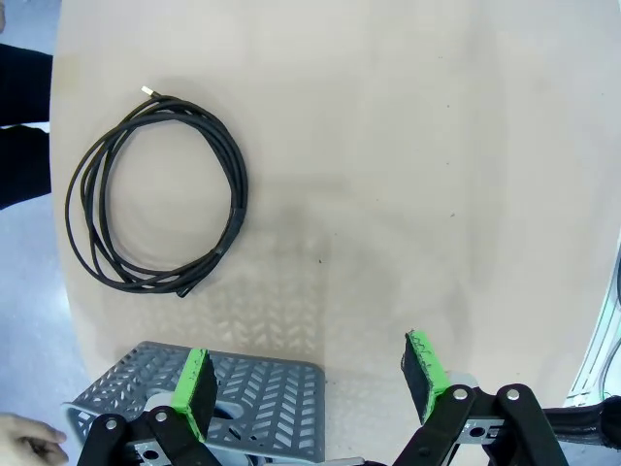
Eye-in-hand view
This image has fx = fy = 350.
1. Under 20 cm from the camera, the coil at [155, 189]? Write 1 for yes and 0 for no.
0
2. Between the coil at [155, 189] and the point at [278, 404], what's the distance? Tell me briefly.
The Euclidean distance from the coil at [155, 189] to the point at [278, 404] measures 0.208 m.
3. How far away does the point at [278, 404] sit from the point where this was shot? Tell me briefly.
Seen from the camera, the point at [278, 404] lies at a depth of 0.252 m.
